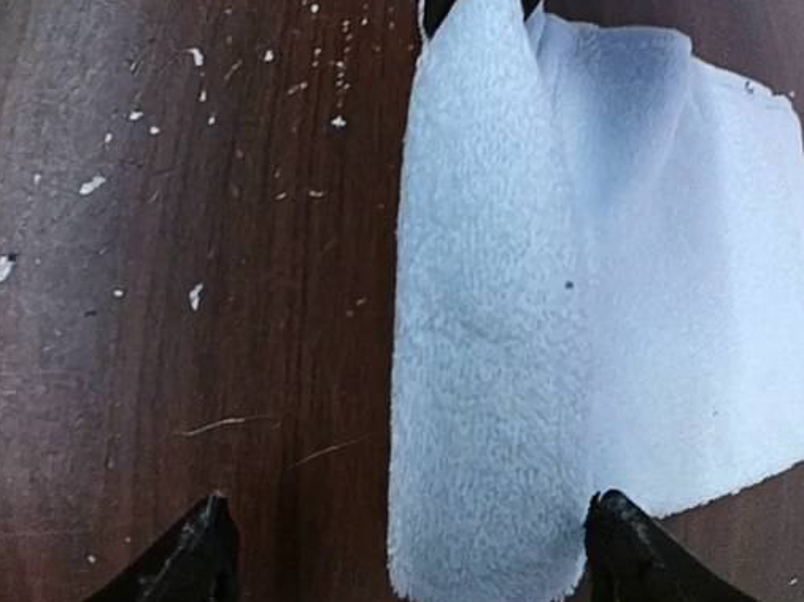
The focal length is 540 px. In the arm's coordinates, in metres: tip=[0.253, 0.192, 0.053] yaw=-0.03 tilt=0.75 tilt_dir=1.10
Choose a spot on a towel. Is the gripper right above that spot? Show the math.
Towel: at (610, 324)
Going straight down, the gripper lands at: (399, 517)
Gap right in the picture: about 0.085 m
Gap up in the picture: about 0.043 m
Picture right, in the arm's axes = (cos(yaw), sin(yaw)) = (cos(-0.03), sin(-0.03)) = (1.000, -0.030)
Picture up, in the arm's axes = (-sin(yaw), cos(yaw)) = (0.030, 1.000)
Move = gap right * picture right + gap up * picture up = 0.085 * (1.000, -0.030) + 0.043 * (0.030, 1.000) = (0.086, 0.040) m
Goal = tip + move = (0.253, 0.192) + (0.086, 0.040) = (0.339, 0.232) m
Length of the move = sqrt(0.086^2 + 0.040^2) = 0.095 m
Lined up (within 0.02 m)? 0.095 >= 0.02, so no
